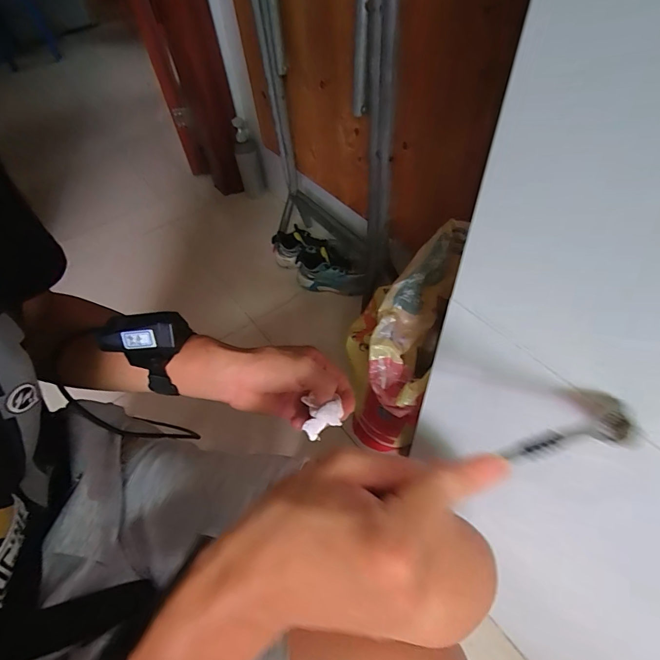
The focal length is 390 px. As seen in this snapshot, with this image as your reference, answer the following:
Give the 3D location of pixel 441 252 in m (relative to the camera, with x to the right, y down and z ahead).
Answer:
(0.166, -0.115, 0.578)

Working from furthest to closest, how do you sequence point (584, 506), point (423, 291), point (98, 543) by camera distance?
point (423, 291) → point (584, 506) → point (98, 543)

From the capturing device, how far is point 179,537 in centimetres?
34.5

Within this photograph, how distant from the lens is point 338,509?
0.18 m

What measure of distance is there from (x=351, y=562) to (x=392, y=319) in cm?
41.5

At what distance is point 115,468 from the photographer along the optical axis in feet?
1.27

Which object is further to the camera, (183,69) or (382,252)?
(183,69)

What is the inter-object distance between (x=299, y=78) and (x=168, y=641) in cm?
90.1

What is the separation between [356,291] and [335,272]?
7.9cm

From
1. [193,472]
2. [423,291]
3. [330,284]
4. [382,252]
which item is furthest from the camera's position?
[330,284]

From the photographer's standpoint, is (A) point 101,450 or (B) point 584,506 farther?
(B) point 584,506

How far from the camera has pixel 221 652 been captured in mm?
188

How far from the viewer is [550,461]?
47.7cm

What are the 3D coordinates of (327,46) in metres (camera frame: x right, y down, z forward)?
(-0.004, -0.498, 0.682)

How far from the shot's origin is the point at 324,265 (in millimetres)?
1057

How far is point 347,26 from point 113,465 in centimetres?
69.9

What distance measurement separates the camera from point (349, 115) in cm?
73.9

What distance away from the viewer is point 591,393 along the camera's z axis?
23.2 cm

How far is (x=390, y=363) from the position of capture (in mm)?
548

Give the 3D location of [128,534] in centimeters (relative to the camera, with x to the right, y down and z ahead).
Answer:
(-18.8, 19.1, 36.4)

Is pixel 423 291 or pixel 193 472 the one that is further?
pixel 423 291

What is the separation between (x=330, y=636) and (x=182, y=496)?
0.571ft

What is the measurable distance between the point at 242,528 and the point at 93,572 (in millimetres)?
223
